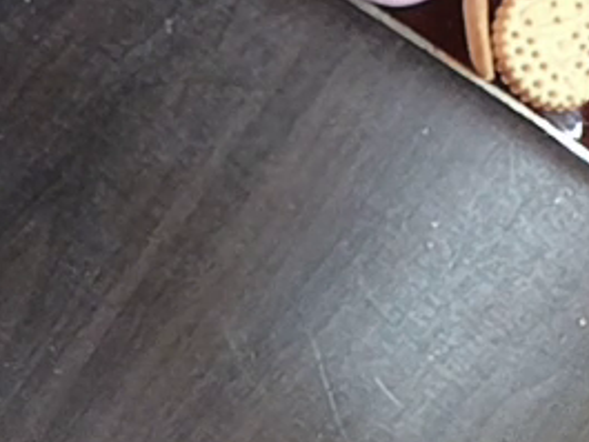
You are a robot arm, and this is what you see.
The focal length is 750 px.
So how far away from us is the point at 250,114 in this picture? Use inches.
9.8 inches
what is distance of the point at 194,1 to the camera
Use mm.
241 millimeters
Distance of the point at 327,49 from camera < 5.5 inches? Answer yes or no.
no
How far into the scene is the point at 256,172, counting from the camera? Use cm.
25.2 centimeters
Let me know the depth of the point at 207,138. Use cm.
24.8 centimeters
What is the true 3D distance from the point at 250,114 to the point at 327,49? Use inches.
1.4 inches
